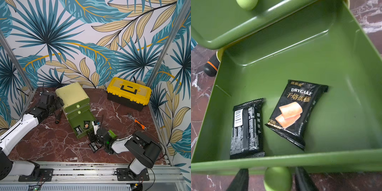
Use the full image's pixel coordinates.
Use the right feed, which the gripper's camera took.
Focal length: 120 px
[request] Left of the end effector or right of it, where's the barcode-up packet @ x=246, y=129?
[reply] Left
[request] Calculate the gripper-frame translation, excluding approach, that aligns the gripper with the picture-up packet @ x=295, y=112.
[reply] Right by 2.7 cm, then up by 1.7 cm
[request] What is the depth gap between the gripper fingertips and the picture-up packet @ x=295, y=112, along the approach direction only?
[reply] About 6.0 cm
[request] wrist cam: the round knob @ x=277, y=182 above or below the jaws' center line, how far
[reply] Down by 0.4 cm
